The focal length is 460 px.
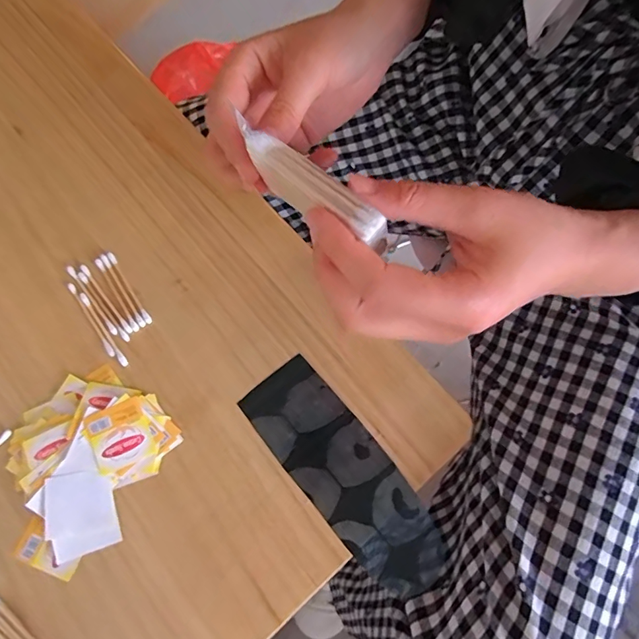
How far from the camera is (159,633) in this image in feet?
0.95

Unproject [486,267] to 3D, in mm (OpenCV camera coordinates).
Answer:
(71, -22, 195)

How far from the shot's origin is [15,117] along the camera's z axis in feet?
1.41

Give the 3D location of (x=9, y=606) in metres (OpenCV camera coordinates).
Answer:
(-0.196, 0.181, 0.290)

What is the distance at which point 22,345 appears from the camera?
0.35m

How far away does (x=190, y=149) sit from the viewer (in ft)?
1.35

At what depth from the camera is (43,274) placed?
365 millimetres

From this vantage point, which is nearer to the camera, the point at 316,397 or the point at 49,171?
the point at 316,397

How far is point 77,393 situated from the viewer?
0.33 meters

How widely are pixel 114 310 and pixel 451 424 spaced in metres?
0.27

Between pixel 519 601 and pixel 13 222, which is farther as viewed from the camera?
pixel 13 222

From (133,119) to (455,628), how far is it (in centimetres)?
48.1

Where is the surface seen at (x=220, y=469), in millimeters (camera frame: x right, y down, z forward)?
(-69, 105, 322)

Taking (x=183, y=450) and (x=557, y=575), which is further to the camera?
(x=183, y=450)

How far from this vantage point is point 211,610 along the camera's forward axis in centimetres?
29.3

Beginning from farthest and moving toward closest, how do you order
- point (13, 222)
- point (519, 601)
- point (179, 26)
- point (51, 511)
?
point (179, 26)
point (13, 222)
point (51, 511)
point (519, 601)

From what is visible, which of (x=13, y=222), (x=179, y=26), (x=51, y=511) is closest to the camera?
(x=51, y=511)

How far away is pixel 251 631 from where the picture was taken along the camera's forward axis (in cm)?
28.8

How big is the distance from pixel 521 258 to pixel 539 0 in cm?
13.6

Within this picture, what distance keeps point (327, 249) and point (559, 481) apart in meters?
0.23

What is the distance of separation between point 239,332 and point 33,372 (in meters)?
0.15

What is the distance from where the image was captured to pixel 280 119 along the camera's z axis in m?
0.24

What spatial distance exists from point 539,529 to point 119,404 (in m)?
0.29
